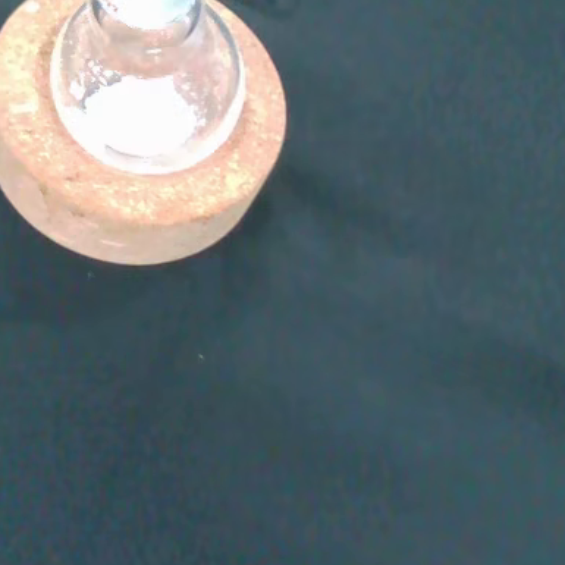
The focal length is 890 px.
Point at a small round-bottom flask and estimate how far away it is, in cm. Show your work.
Position in the image: (146, 66)
Endpoints: (63, 28), (226, 28)
Size in the image = 226 - 63 = 163 px
True size ≈ 4.1 cm
Distance = focal length * true size / size in the image = 890 * 4.1 / 163 = 22.4 cm
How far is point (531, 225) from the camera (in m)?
0.302
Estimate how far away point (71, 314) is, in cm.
23.7
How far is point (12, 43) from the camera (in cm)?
22.8
